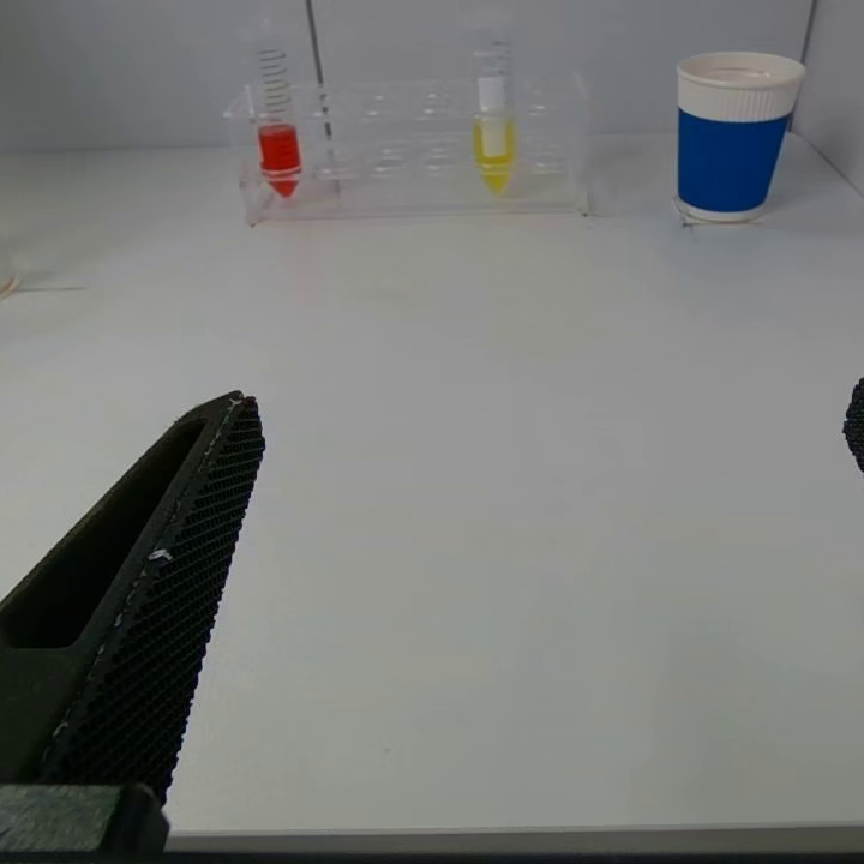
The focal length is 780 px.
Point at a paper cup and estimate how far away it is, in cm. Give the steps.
Location: (747, 151)
Edge pixels: (741, 52), (741, 220)
Size in pixels = 220 - 52 = 168 px
Real size ≈ 10.9 cm
Depth = focal length · real size / size in pixels = 780 · 10.9 / 168 = 50.6 cm
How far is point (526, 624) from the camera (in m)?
0.268
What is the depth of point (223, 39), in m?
0.626
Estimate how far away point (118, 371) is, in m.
0.400
